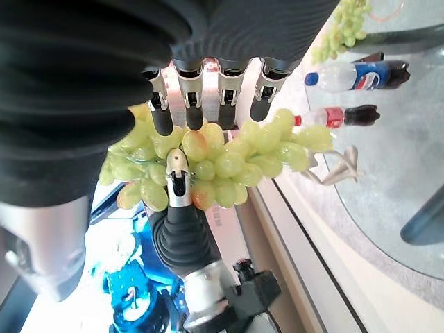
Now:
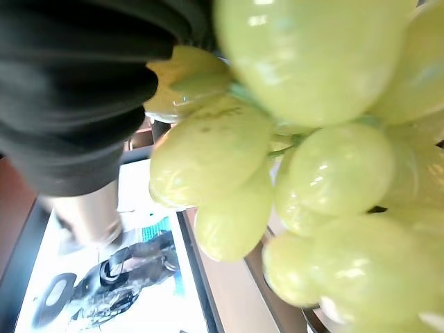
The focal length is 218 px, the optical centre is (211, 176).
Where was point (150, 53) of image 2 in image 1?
on the gripper
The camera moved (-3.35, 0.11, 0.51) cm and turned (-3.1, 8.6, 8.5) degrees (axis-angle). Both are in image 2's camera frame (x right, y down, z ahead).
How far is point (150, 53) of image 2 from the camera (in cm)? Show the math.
In image 1: it moves with the camera, so can't triangulate
Depth ~ 5.2 cm
